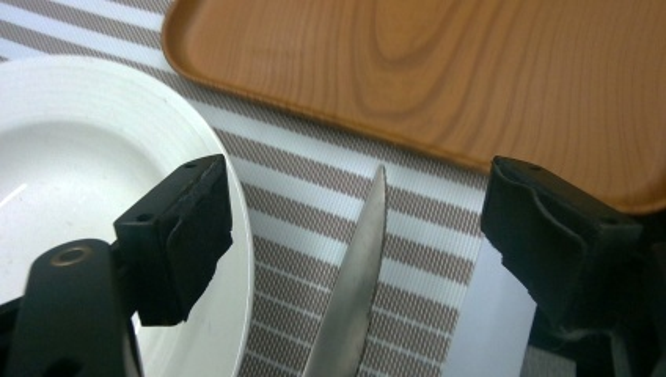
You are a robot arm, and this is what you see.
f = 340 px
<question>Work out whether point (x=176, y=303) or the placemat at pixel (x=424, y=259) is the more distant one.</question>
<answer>The placemat at pixel (x=424, y=259).</answer>
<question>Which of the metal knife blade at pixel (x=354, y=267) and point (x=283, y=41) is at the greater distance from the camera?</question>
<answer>Point (x=283, y=41).</answer>
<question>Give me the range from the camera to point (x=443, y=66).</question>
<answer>177 millimeters.</answer>
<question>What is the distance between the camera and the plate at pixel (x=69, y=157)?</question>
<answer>173 millimeters.</answer>
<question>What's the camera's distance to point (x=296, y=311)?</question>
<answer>159 millimeters.</answer>
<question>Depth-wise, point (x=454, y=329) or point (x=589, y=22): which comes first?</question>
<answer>Point (x=454, y=329).</answer>
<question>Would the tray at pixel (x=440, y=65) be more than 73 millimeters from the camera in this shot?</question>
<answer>Yes.</answer>
